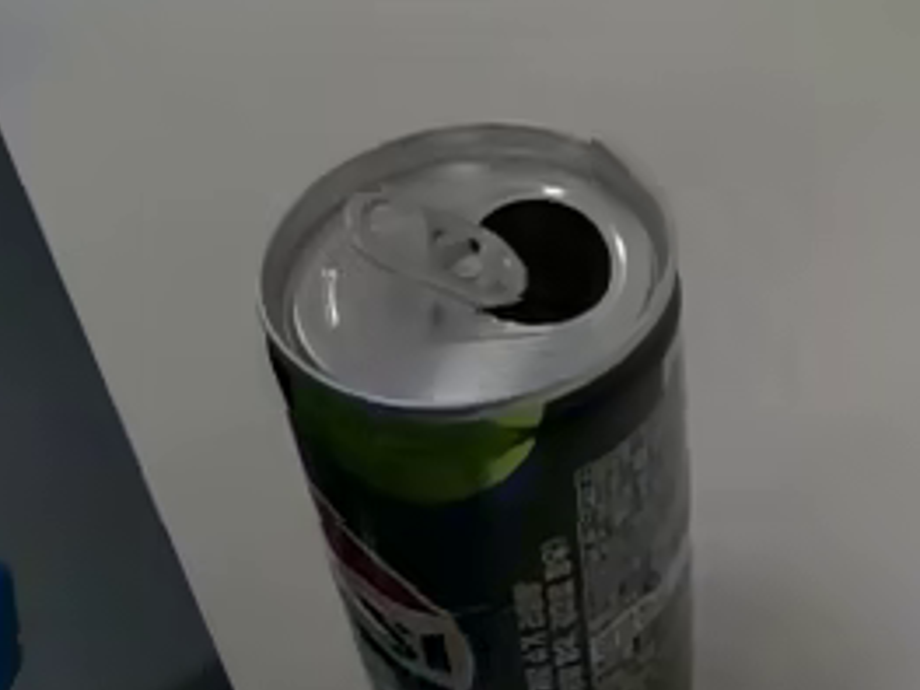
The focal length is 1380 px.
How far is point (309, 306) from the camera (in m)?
0.169
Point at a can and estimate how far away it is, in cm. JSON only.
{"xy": [484, 467], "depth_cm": 15.8}
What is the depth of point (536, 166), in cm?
18.4
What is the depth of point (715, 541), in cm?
25.5
